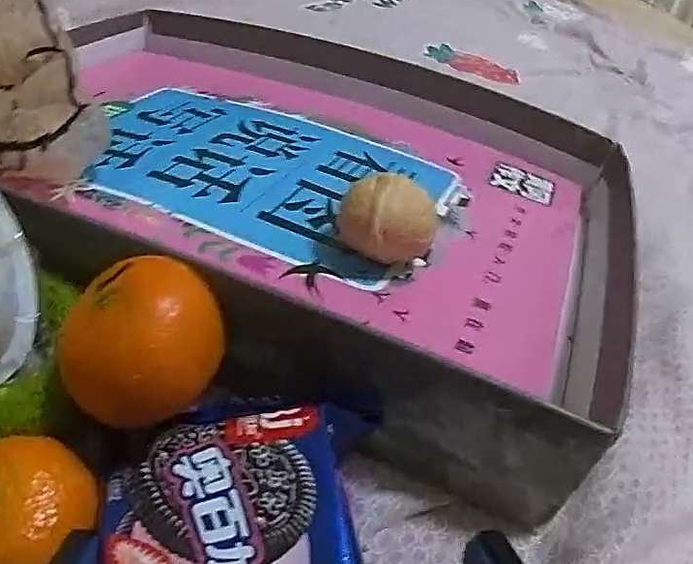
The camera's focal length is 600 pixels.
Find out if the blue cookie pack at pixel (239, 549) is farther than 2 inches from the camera Yes
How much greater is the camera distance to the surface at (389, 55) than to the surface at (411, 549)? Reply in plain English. Relative to the camera, the surface at (389, 55) is deeper than the surface at (411, 549) by 11.4 inches.
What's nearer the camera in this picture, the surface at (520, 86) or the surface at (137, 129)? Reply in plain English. Of the surface at (520, 86) and the surface at (137, 129), the one in front from the camera's view is the surface at (137, 129).
